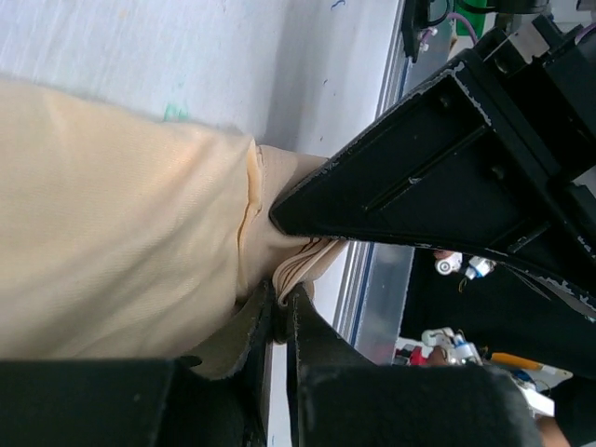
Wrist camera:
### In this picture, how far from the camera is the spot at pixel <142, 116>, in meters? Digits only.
0.090

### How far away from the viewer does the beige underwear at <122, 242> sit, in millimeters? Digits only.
84

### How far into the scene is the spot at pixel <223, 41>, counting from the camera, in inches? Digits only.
4.6

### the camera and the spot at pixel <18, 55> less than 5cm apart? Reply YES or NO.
NO

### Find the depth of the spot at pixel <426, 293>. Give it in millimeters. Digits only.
988

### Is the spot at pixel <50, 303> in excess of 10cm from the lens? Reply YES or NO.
NO

